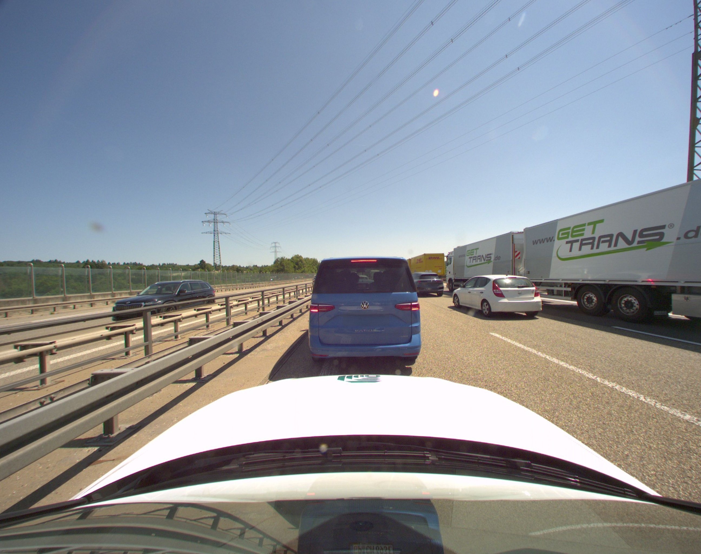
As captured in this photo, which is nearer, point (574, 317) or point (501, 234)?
point (574, 317)

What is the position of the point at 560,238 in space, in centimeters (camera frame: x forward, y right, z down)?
(1035, 808, -143)

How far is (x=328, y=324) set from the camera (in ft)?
13.8

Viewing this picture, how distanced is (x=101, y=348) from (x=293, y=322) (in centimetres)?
463

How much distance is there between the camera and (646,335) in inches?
244

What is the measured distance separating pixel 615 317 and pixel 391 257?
30.3 ft

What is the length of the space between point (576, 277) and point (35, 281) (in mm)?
33098

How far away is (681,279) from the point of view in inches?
256

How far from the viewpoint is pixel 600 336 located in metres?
6.14

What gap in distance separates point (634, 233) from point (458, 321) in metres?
5.52

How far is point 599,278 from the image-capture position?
868 centimetres

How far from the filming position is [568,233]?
9.91 metres

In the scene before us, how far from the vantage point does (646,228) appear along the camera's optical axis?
7300 millimetres

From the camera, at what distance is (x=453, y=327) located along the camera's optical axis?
7.45 meters

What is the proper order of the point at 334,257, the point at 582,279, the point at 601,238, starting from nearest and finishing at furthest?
1. the point at 334,257
2. the point at 601,238
3. the point at 582,279

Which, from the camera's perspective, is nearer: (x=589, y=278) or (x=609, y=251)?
(x=609, y=251)

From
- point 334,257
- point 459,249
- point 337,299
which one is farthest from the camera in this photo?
point 459,249

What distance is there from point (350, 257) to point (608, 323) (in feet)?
26.7

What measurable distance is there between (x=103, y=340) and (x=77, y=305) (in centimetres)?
2513

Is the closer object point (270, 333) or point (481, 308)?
point (270, 333)

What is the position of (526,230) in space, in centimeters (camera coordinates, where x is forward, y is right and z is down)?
(1223, 799, -206)

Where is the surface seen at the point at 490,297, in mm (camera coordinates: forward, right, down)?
(9017, 4663, 748)

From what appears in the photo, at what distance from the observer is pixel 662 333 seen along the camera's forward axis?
636 centimetres
